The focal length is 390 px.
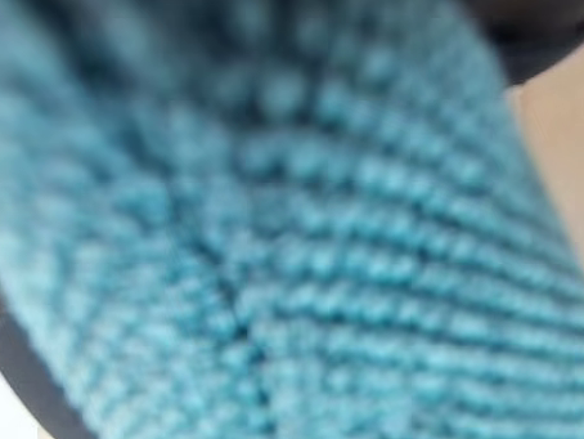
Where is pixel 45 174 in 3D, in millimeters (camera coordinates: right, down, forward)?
(-33, -6, 51)

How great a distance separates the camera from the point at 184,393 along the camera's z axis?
58mm

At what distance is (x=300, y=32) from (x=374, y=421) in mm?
56

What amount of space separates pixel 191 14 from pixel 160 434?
0.208 feet

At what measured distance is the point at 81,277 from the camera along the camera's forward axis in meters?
0.055

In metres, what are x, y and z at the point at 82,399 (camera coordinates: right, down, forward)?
(-0.036, 0.031, 0.062)

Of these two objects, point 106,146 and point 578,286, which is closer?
point 106,146

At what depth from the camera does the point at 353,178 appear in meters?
0.055

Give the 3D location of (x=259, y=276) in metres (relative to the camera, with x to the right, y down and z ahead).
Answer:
(-0.005, 0.008, 0.055)

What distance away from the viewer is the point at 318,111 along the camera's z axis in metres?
0.053

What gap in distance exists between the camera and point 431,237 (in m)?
0.059

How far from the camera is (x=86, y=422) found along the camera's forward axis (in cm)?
6.6

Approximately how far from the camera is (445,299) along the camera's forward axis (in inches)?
2.34

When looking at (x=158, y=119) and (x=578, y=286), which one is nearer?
(x=158, y=119)

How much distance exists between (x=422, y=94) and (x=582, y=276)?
1.84 inches

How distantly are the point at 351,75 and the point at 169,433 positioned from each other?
0.202ft

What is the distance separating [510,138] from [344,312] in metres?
0.037

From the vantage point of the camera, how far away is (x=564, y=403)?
67mm

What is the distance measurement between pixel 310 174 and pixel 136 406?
47 mm

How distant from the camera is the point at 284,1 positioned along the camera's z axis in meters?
0.049
